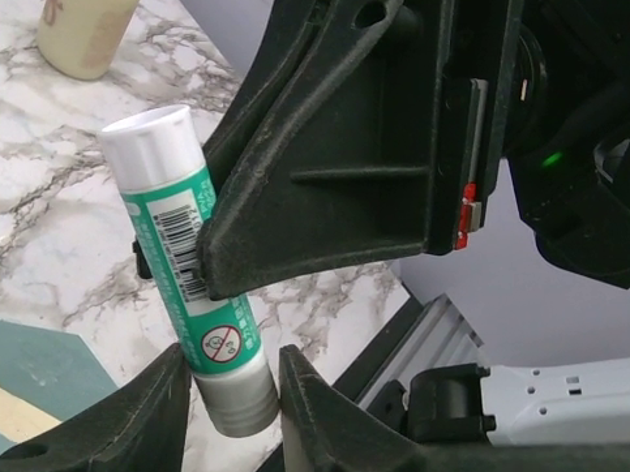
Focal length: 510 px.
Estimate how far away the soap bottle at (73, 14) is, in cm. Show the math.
Actual size ≈ 7.7 cm
Edges: (44, 6), (124, 30)
Size in the image = sqrt((124 - 44)^2 + (30 - 6)^2) = 84 px
Depth = focal length * actual size / size in the image = 510 * 7.7 / 84 = 46.8 cm
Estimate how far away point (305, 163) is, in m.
0.127
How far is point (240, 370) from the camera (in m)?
0.123
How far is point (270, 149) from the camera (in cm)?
11.6
